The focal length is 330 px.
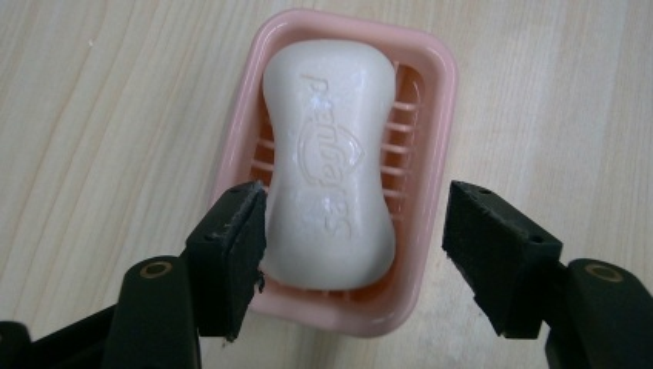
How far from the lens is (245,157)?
136mm

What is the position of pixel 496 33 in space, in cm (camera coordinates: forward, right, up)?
(16.7, 8.7, 7.6)

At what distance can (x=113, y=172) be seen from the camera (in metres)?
0.165

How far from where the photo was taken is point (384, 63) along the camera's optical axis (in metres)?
0.124

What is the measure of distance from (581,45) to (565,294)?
0.519 feet

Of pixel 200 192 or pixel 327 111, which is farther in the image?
pixel 200 192

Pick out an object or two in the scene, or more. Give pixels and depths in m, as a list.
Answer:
- pink ribbed soap dish (431, 116): 0.132 m

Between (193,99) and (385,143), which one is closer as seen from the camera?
(385,143)

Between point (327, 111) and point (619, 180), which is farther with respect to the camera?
point (619, 180)

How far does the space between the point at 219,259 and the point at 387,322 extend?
3.01 inches

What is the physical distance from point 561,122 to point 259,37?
0.147 metres

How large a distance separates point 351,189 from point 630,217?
14.1 cm

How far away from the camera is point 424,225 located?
125mm

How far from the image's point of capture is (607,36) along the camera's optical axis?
165 mm

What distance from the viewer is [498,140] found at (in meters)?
0.161

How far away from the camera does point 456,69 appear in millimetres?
132

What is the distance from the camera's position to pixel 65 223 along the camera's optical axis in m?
0.162

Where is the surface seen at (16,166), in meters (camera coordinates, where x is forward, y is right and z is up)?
(0.166, -0.155, 0.009)
